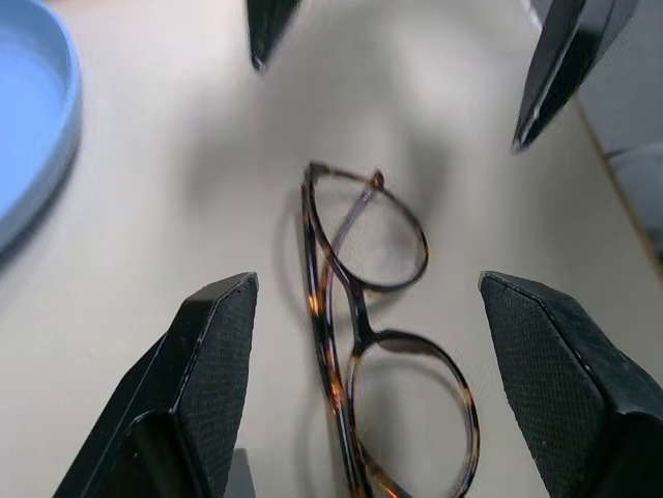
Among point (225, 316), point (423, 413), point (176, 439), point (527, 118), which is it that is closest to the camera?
point (176, 439)

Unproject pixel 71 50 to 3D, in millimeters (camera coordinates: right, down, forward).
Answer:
(-121, -93, 188)

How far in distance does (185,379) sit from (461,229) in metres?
0.125

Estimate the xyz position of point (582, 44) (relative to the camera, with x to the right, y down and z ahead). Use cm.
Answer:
(6.0, -4.9, 9.6)

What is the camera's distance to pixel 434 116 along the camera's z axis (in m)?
0.184

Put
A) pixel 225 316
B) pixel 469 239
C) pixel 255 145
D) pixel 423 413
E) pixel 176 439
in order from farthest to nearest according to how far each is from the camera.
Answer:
pixel 255 145 → pixel 469 239 → pixel 423 413 → pixel 225 316 → pixel 176 439

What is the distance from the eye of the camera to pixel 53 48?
20.6 cm

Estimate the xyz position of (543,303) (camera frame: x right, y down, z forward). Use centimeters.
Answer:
(4.0, 1.0, 7.7)

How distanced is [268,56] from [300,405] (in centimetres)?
11.2

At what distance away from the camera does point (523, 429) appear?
0.275 feet

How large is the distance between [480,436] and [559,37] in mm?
116

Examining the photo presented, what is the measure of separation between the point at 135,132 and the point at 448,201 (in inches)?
5.84

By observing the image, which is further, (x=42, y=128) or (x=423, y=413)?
(x=42, y=128)

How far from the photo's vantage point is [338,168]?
0.176 meters

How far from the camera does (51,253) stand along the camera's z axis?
17.0 cm

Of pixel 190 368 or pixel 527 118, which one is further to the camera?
pixel 527 118

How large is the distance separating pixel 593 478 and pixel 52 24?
0.273m

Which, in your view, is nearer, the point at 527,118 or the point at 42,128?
the point at 527,118

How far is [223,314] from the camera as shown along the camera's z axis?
3.20 inches

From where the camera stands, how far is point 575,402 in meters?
0.065

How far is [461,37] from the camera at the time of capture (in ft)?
0.665

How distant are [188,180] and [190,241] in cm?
3.0

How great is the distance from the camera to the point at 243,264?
0.530ft
